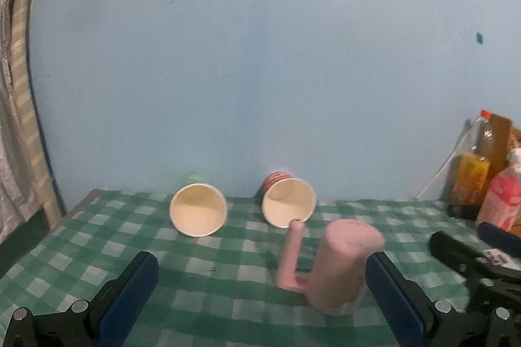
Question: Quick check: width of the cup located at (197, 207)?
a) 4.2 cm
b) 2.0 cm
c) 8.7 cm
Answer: c

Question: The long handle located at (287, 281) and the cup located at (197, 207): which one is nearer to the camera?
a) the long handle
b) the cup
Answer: a

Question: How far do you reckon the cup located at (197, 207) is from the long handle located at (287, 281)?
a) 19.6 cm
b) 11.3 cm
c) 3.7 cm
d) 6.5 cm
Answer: a

